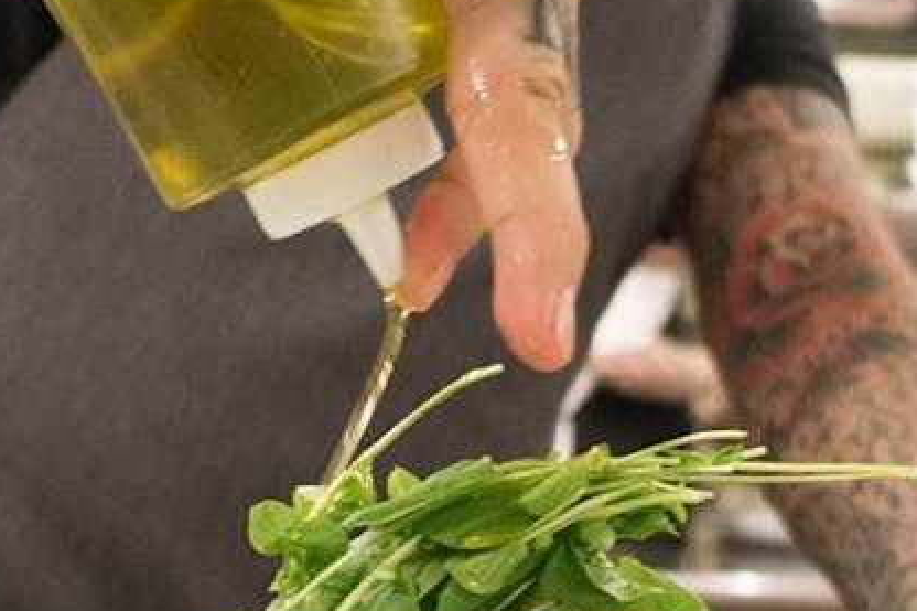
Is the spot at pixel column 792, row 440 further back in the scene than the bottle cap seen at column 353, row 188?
Yes
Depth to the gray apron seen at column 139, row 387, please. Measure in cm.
Roughly 87.1 cm.
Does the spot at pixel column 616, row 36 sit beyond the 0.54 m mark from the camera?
Yes
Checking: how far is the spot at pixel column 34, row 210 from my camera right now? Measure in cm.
The depth is 88.4 cm.
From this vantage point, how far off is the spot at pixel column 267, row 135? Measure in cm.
Around 57.1 cm.
